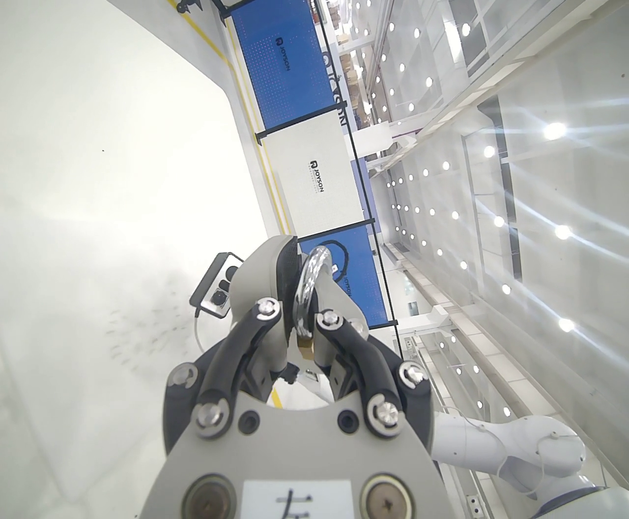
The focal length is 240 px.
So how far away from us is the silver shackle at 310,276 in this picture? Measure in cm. 11.3 cm
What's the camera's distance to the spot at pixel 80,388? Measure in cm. 16.7 cm
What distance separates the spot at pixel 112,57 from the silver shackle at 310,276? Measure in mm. 359 mm
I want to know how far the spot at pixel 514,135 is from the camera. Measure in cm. 298.4 cm
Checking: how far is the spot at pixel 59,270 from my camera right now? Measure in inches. 6.7 in
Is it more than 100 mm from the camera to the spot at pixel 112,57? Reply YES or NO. YES
